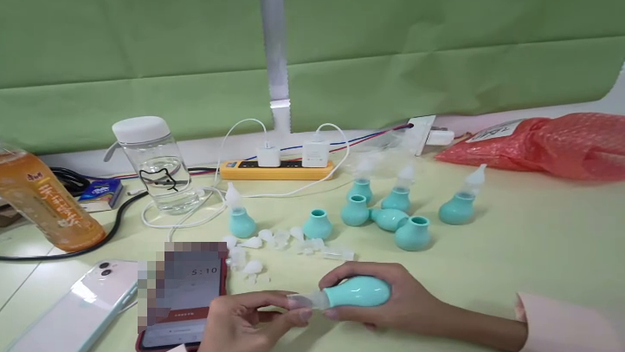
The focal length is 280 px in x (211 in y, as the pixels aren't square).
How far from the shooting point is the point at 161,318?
0.722 ft

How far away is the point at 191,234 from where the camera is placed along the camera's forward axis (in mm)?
358

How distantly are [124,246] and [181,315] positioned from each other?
0.584 ft

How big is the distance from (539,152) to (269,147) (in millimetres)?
441

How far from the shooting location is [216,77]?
54.0 cm

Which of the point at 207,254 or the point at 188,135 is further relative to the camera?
the point at 188,135

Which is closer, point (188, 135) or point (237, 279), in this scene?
point (237, 279)

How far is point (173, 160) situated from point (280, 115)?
28.4 cm

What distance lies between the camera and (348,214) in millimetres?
387

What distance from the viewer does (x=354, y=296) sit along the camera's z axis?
21.4 cm

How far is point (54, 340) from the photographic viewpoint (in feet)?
0.631

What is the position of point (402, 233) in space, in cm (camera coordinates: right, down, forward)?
(10.7, 9.2, 34.0)

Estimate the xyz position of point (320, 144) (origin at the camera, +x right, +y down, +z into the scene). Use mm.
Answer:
(11, -69, 504)

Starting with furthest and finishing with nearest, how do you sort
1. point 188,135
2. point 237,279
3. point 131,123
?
point 188,135, point 131,123, point 237,279

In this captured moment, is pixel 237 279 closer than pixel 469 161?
Yes

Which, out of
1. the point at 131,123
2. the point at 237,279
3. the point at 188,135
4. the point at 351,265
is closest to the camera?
the point at 351,265

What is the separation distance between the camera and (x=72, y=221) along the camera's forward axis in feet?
1.002

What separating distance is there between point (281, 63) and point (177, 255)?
0.528 metres

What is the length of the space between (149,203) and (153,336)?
30.9 cm

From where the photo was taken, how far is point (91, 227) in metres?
0.332

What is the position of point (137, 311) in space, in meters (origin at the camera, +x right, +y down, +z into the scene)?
(-0.176, 0.180, 0.227)

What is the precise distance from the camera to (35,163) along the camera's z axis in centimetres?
27.3

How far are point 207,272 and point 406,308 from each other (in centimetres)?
21.0
